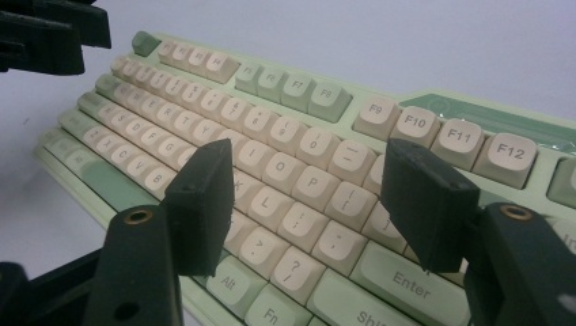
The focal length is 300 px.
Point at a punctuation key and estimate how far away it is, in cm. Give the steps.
Location: (299, 224)
Edge pixels: (291, 243), (312, 209)
Size in the image = √((312 - 291)² + (243 - 209)²) = 40 px
Real size ≈ 1.7 cm
Depth = focal length · real size / size in the image = 300 · 1.7 / 40 = 12.8 cm
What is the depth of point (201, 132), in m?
0.17
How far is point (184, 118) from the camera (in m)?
0.18
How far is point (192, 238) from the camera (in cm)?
7.3
